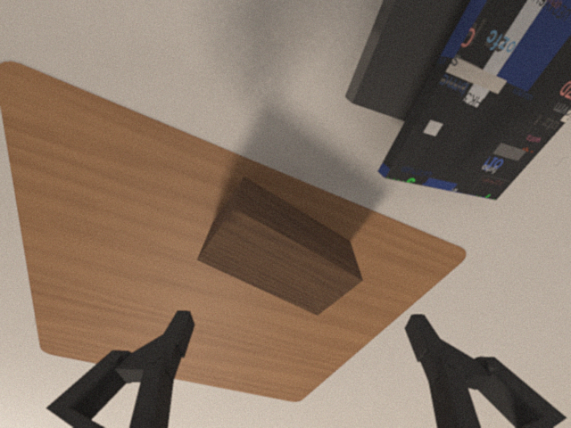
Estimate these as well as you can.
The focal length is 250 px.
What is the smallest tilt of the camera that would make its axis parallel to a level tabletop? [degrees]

~56 deg

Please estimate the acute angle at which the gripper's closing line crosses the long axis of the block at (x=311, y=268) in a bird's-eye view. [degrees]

~35 deg

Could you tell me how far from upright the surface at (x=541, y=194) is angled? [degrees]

~90 deg

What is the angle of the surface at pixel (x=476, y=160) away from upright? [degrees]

~77 deg

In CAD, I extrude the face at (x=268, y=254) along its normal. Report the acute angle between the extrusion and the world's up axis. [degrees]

~0 deg

